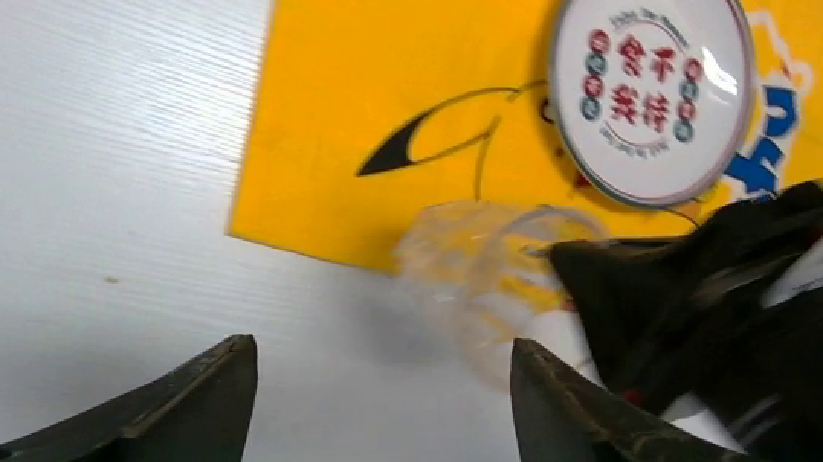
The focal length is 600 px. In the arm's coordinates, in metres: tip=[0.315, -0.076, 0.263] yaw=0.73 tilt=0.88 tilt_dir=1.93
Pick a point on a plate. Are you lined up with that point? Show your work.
Plate: pixel (652, 43)
Going straight down, the gripper lands at: (238, 282)
Offset right in the picture ≈ 0.317 m
Offset up in the picture ≈ 0.180 m
Picture right, in the arm's axes = (cos(yaw), sin(yaw)) = (cos(0.73), sin(0.73)) = (0.745, 0.667)
Picture up, in the arm's axes = (-sin(yaw), cos(yaw)) = (-0.667, 0.745)
Move = offset right × picture right + offset up × picture up = 0.317 × (0.745, 0.667) + 0.180 × (-0.667, 0.745) = (0.116, 0.346) m
Goal = tip + move = (0.315, -0.076) + (0.116, 0.346) = (0.431, 0.270) m
Length of the move = √(0.116² + 0.346²) = 0.365 m
Lined up (within 0.02 m)? 0.365 ≥ 0.02, so no
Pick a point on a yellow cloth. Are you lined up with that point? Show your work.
Yellow cloth: pixel (411, 16)
Going straight down, the gripper lands at: (238, 282)
Offset right in the picture ≈ 0.114 m
Offset up in the picture ≈ 0.176 m
Picture right, in the arm's axes = (cos(yaw), sin(yaw)) = (cos(0.73), sin(0.73)) = (0.745, 0.667)
Picture up, in the arm's axes = (-sin(yaw), cos(yaw)) = (-0.667, 0.745)
Move = offset right × picture right + offset up × picture up = 0.114 × (0.745, 0.667) + 0.176 × (-0.667, 0.745) = (-0.032, 0.207) m
Goal = tip + move = (0.315, -0.076) + (-0.032, 0.207) = (0.283, 0.131) m
Length of the move = √((-0.032)² + 0.207²) = 0.209 m
Lined up (within 0.02 m)? 0.209 ≥ 0.02, so no
